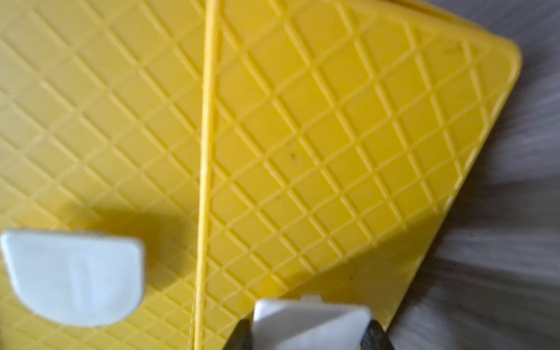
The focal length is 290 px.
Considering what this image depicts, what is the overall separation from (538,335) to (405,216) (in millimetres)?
40

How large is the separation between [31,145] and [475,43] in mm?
109

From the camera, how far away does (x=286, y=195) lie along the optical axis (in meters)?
0.08

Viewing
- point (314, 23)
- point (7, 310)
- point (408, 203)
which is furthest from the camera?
point (7, 310)

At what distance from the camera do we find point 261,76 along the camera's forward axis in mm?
63

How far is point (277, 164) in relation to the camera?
0.07 meters

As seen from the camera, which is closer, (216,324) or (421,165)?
(421,165)

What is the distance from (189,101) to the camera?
75 mm

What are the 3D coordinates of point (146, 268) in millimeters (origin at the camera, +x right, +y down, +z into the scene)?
(-41, 27, 98)

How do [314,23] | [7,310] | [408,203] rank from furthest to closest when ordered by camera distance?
[7,310], [408,203], [314,23]

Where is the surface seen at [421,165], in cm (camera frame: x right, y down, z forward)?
(3.9, -0.2, 7.6)

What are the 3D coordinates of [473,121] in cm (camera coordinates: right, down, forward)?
(5.1, -1.3, 7.0)

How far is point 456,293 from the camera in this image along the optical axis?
0.285ft

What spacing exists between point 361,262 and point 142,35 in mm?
82

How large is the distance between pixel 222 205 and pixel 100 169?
0.03 meters

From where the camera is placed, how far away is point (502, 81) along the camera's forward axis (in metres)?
0.07

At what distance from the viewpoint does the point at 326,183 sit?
7.7 centimetres

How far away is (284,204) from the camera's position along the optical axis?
7.9 cm

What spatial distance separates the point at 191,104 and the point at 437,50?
0.197 feet

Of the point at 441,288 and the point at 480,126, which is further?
the point at 441,288

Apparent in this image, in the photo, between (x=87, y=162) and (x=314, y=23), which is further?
(x=87, y=162)

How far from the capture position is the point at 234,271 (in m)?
0.09

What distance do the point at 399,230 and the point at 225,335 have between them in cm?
6.7
